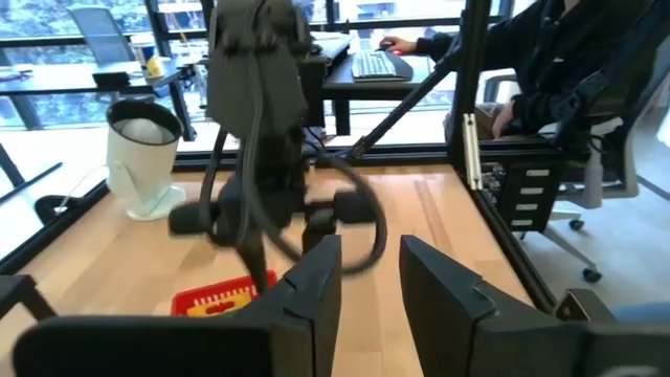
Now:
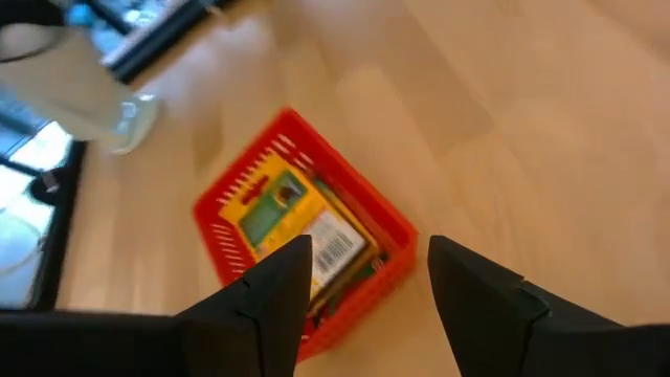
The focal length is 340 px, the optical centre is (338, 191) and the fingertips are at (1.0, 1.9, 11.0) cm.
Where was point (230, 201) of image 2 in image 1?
[200, 306]
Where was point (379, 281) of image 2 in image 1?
out of view
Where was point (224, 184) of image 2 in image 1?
[204, 296]
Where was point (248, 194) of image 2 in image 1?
[213, 307]
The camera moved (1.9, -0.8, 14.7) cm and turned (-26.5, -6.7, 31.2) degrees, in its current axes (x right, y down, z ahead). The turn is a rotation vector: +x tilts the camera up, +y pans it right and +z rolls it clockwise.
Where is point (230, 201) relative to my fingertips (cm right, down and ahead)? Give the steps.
Match in image 1: (200, 306)
Lens distortion: small
With the camera's turn undone = (200, 306) rotated by (26.5, 6.7, -31.2) degrees = (283, 189)
Parallax in x = 283 - 230 = 53 px
Pixels from centre = 283 - 338 = -55 px
Depth = (focal length * move right - pixels from centre * move ahead) / parallax = (340 * 1.9 - (-55) * 14.7) / 53 = (646 - (-808.5)) / 53 = 1454.5 / 53 = 27.4 cm
Right of the camera = (x - centre x) * depth / focal length = (230 - 338) * 27.4 / 340 = -8.7 cm
Down from the camera = (y - centre y) * depth / focal length = (201 - 191) * 27.4 / 340 = 0.8 cm
Offset = (right, down, depth) - fingertips = (-8.7, 0.8, 27.4) - (1.0, 1.9, 11.0) = (-9.7, -1.1, 16.4) cm
Would the fingertips close on that exact spot? no
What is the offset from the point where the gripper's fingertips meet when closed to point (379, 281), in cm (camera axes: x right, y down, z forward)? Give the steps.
Match in image 1: out of view, so can't triangulate
Depth by eye ~ 19.4 cm
Right of the camera = (x - centre x) * depth / focal length = (379 - 338) * 19.4 / 340 = 2.3 cm
Down from the camera = (y - centre y) * depth / focal length = (281 - 191) * 19.4 / 340 = 5.1 cm
Offset = (right, down, depth) - fingertips = (2.3, 5.1, 19.4) - (1.0, 1.9, 11.0) = (1.3, 3.2, 8.4) cm
Would the fingertips close on that exact spot? no
